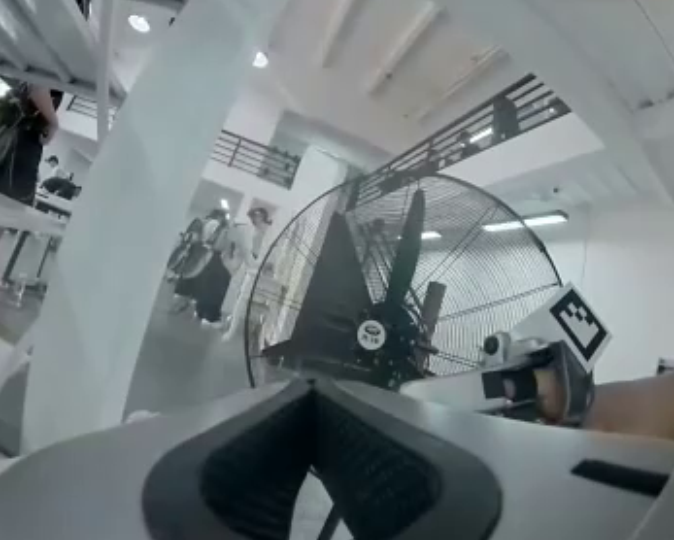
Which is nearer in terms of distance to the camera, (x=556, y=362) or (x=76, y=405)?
(x=556, y=362)

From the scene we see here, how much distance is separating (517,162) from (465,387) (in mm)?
2978

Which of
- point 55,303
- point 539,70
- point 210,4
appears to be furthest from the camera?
point 539,70

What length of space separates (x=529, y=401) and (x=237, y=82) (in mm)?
902

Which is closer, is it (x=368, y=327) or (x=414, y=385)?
(x=414, y=385)

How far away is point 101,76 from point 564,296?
90.5 centimetres

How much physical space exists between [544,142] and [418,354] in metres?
2.592

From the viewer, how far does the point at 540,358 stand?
0.203m

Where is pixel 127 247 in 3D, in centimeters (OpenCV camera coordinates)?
(-48.2, -4.1, 57.8)

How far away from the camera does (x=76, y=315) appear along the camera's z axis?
53.7 centimetres

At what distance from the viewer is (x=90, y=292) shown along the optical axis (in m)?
0.549

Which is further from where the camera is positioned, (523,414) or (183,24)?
(183,24)

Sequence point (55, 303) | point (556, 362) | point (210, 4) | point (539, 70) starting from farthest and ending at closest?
point (539, 70) > point (210, 4) > point (55, 303) > point (556, 362)

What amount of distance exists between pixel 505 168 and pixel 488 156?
1.023 ft

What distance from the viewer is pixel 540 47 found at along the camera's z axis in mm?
1244

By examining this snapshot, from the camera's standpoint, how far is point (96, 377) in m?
0.558

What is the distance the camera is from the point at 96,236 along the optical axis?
54.7 centimetres

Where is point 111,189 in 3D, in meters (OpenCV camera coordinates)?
(-0.525, -0.178, 0.553)

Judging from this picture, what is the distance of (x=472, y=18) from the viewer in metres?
1.147

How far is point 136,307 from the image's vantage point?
64.5cm

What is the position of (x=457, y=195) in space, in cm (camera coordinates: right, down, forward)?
(27.6, -16.4, 63.3)

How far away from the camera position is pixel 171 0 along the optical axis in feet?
2.150

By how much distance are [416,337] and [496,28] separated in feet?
5.490
